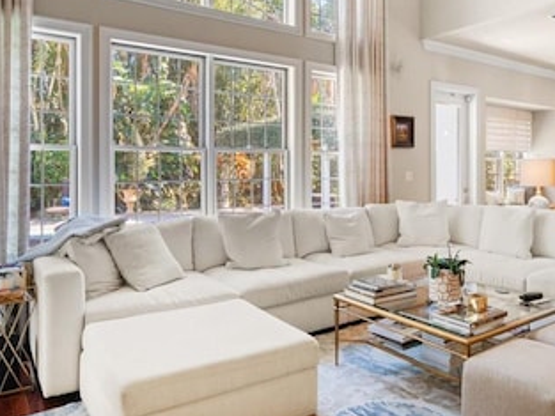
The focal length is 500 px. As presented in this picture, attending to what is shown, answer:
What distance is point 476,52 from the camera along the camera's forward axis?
6.31 metres

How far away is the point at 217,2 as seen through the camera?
4.50 m

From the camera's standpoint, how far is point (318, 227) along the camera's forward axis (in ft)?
14.7

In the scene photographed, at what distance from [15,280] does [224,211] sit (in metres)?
1.68

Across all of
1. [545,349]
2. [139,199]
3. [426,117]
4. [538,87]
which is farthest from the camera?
[538,87]

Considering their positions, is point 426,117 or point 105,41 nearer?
point 105,41

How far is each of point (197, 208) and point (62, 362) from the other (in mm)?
1905

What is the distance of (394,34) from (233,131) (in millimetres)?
2390

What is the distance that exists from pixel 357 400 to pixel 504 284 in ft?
5.62

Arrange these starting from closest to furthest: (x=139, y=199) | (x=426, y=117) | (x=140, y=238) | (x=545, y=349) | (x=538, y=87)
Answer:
(x=545, y=349) < (x=140, y=238) < (x=139, y=199) < (x=426, y=117) < (x=538, y=87)

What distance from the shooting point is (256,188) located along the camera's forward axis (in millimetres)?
4863

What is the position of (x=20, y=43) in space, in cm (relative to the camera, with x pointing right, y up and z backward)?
(-172, 113, -349)

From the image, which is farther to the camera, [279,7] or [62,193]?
[279,7]

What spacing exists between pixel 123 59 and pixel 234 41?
1019mm

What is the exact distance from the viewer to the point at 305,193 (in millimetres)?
5030

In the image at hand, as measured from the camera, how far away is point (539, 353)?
2150mm

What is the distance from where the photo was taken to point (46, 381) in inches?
113

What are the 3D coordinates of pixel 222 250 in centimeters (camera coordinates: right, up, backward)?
(-41, -32, -402)

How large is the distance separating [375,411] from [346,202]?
2.93m

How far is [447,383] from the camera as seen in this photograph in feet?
9.25

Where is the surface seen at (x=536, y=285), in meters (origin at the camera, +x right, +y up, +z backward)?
(1.90, -0.57, -3.52)

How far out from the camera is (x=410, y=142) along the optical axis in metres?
5.82
